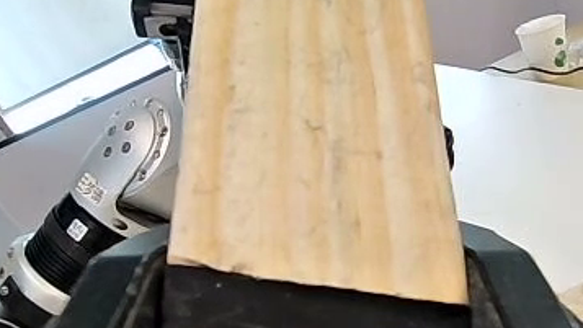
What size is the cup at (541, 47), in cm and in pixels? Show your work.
True size ≈ 7.6 cm
Edge pixels: (540, 19), (543, 68)
Size in the image = √((543 - 540)² + (68 - 19)²) = 49 px
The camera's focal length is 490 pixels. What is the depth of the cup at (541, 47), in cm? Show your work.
Depth = focal length · true size / size in the image = 490 · 7.6 / 49 = 76.0 cm
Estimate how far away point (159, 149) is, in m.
0.25
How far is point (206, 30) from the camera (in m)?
0.09
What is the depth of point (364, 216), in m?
0.07
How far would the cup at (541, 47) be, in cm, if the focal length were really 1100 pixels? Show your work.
Depth = focal length · true size / size in the image = 1100 · 7.6 / 49 = 170.6 cm
